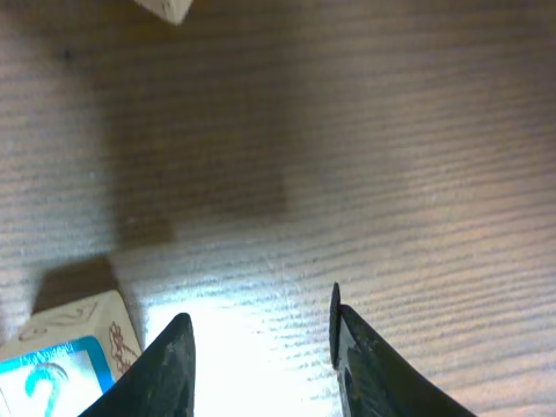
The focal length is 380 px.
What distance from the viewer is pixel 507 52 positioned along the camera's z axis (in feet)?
0.46

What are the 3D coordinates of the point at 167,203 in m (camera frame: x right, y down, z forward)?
(-0.036, -0.002, 0.120)

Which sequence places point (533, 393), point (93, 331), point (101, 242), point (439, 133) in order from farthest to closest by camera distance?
point (533, 393)
point (439, 133)
point (101, 242)
point (93, 331)

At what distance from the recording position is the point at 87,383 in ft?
0.30

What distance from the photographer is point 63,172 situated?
11.1 centimetres

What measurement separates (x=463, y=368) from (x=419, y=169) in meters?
0.09

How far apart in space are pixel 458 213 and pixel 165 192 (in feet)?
0.35

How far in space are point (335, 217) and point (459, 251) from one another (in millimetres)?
53

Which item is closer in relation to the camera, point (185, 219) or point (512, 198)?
point (185, 219)

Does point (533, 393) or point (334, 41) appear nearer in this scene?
point (334, 41)

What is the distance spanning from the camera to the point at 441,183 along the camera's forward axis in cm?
14.2

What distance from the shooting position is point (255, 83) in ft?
0.40

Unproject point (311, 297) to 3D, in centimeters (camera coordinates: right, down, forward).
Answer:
(1.2, 3.2, 13.6)

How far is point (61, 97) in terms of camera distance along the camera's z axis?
0.353 feet

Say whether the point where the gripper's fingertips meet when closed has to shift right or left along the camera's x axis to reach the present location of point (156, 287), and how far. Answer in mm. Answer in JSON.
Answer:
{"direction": "left", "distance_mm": 34}

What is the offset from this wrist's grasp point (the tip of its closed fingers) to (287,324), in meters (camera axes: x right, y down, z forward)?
(0.009, 0.008, 0.041)

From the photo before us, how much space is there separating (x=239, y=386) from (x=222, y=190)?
0.234ft

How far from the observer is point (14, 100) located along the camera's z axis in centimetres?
10.5

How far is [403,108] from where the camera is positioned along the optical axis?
13.4 centimetres

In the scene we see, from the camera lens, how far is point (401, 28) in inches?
5.07

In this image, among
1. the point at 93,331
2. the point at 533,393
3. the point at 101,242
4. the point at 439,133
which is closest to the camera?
the point at 93,331

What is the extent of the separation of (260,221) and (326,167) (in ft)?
0.10

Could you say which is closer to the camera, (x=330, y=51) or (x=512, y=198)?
(x=330, y=51)

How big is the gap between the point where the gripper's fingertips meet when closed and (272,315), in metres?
0.04

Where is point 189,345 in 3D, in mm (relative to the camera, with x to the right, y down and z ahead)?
(-19, 30, 80)

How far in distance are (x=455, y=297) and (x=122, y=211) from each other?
12.8 cm

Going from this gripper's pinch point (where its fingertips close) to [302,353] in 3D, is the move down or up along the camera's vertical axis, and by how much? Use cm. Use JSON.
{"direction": "down", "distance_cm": 1.9}
